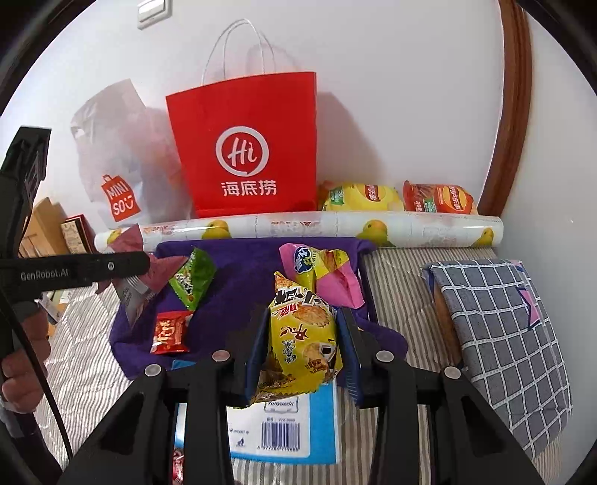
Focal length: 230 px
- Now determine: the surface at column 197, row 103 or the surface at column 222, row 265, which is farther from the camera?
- The surface at column 222, row 265
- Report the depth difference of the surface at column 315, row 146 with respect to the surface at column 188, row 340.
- 6.3 cm
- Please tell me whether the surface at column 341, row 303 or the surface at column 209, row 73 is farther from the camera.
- The surface at column 209, row 73
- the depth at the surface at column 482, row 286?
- 26.9 cm
